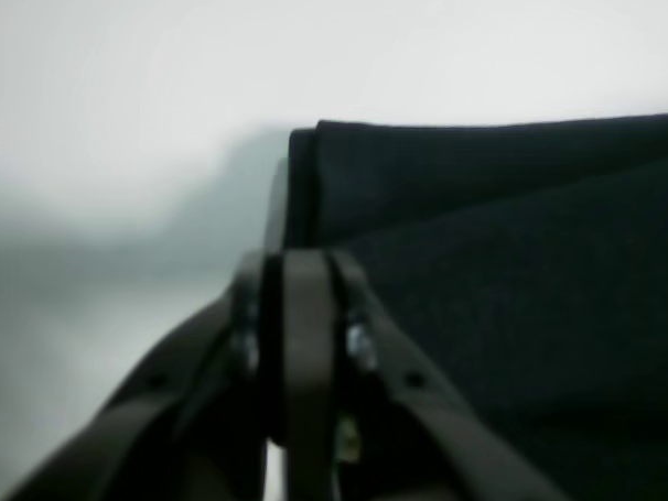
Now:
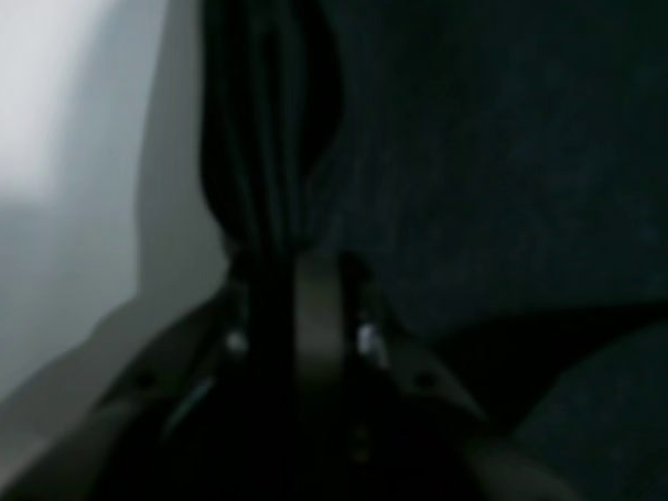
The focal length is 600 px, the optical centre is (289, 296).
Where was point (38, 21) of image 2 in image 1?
[171, 132]
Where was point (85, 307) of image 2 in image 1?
[224, 275]
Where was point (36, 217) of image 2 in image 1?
[191, 233]
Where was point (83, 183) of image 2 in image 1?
[210, 209]
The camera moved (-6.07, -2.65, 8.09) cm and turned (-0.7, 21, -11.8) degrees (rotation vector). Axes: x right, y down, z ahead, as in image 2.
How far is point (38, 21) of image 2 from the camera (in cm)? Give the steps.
Match in image 1: (171, 132)
Lens distortion: small
With the camera's turn undone = (171, 132) rotated by (0.7, -21, 11.8) degrees = (-41, 51)
Disparity in x = -41 - 38 = -79 px
Pixels from centre = -41 - 289 = -330 px
Depth = (focal length · move right - pixels from centre · move ahead) / disparity = (600 · (-6.07) - (-330) · 8.09) / (-79) = (-3642 - (-2669.7)) / (-79) = -972.3 / (-79) = 12.3 cm
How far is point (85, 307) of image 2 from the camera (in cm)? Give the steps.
Match in image 1: (224, 275)
Lens distortion: small
With the camera's turn undone = (224, 275) rotated by (0.7, -21, 11.8) degrees = (-10, 226)
Disparity in x = -10 - 85 = -95 px
Pixels from centre = -10 - 289 = -299 px
Depth = (focal length · move right - pixels from centre · move ahead) / disparity = (600 · (-6.07) - (-299) · 8.09) / (-95) = (-3642 - (-2418.91)) / (-95) = -1223.09 / (-95) = 12.9 cm
